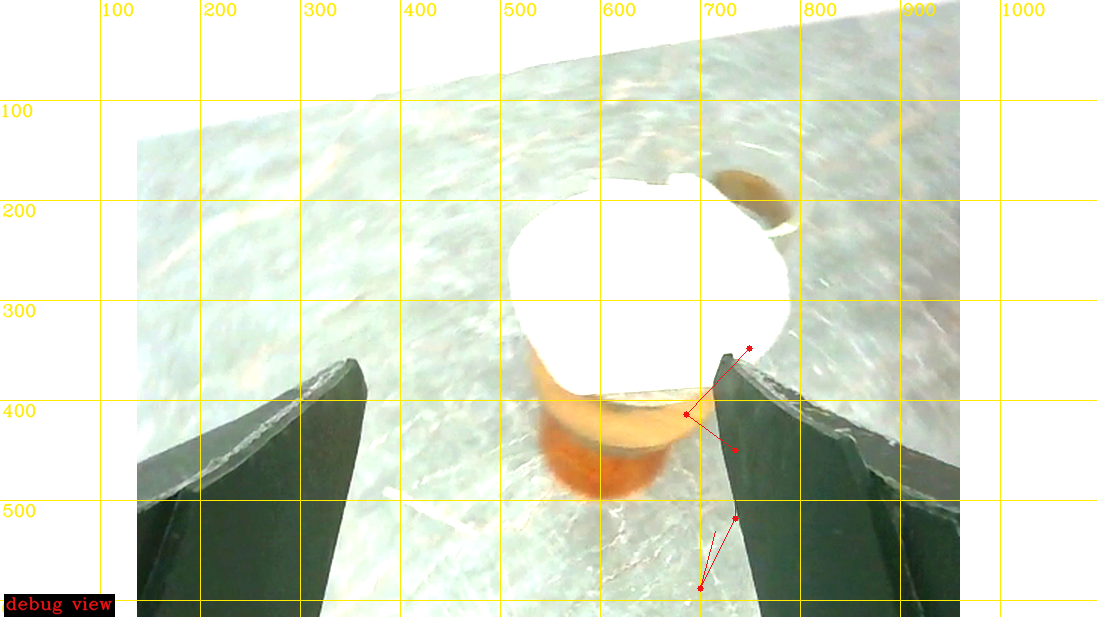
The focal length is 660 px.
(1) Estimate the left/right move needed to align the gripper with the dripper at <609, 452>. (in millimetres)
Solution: right by 32
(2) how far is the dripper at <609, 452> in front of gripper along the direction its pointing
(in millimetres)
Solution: 62
